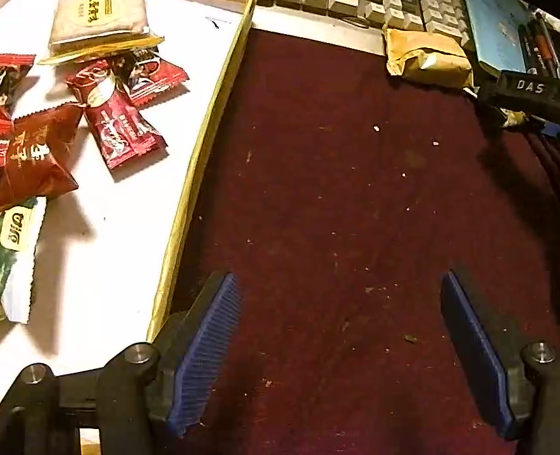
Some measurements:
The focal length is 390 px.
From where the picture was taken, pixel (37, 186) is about 6 inches away.
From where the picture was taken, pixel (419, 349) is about 7 inches away.
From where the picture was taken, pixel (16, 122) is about 7 inches away.
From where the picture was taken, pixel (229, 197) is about 8 inches away.
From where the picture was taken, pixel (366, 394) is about 7 inches away.
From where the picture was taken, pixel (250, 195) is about 8 inches away.
